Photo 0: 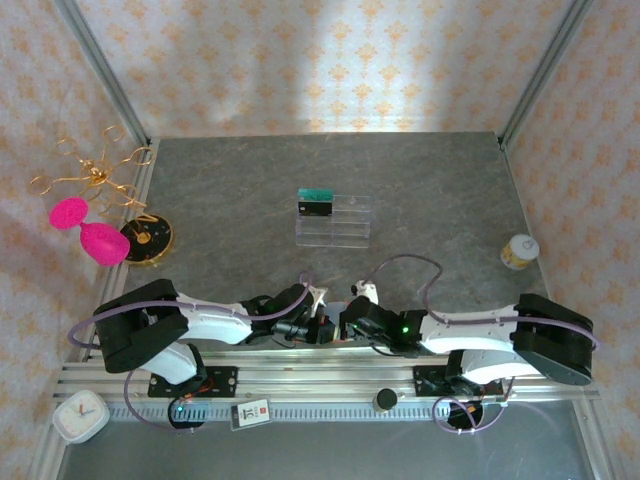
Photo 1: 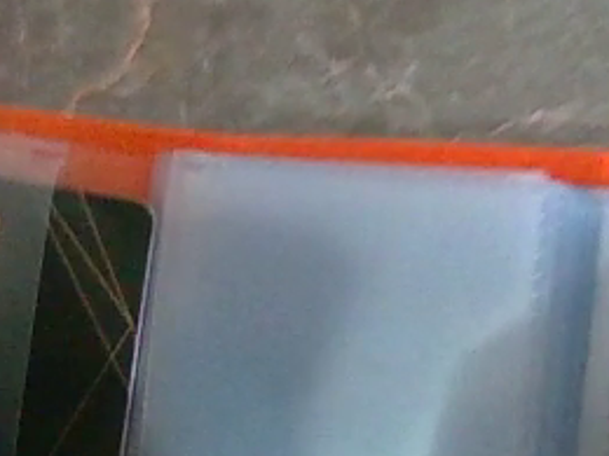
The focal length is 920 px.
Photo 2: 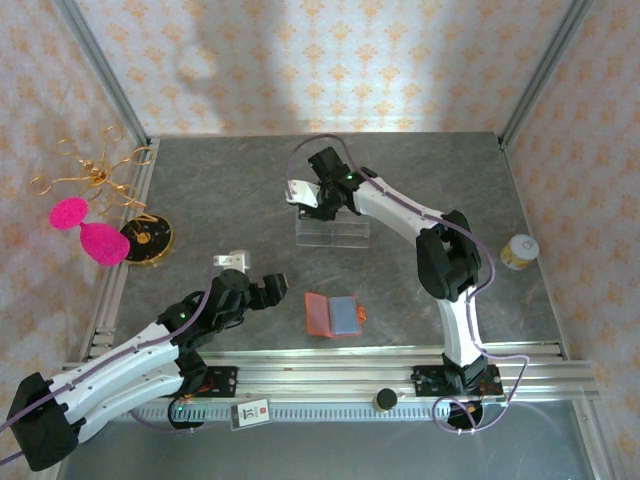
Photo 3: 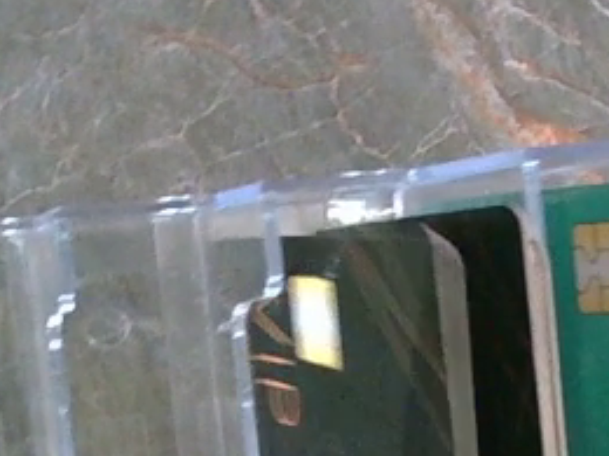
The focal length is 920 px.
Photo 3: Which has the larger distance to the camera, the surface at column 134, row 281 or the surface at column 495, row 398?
The farther one is the surface at column 134, row 281.
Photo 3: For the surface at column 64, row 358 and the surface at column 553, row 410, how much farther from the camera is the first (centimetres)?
That's about 8.3 cm.
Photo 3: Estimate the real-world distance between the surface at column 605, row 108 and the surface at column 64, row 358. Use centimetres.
The distance is about 13.0 cm.
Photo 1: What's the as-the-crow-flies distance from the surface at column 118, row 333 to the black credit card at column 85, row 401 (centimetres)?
Roughly 1.1 cm in a straight line.
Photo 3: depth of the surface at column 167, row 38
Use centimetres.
Somewhere near 18.6 cm.
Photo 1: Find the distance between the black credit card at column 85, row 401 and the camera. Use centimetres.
Somewhere near 12.5 cm.
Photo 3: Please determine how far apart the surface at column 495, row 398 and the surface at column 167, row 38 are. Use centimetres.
Just about 11.6 cm.
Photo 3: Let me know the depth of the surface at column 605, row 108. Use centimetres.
Estimated at 20.8 cm.
